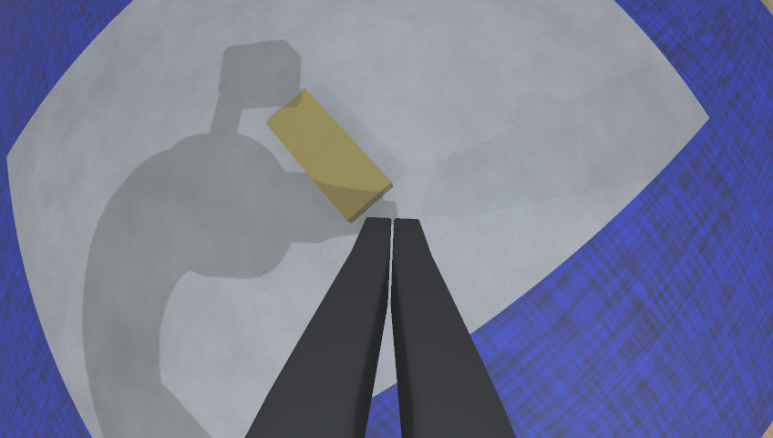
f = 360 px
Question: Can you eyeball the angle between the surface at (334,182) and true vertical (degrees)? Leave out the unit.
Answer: 90

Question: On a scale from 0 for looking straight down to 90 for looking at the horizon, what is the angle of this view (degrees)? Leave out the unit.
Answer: 9

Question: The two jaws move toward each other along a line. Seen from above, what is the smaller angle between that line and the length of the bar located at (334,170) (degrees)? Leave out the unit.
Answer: 47

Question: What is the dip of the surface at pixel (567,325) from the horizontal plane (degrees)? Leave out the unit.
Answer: 0

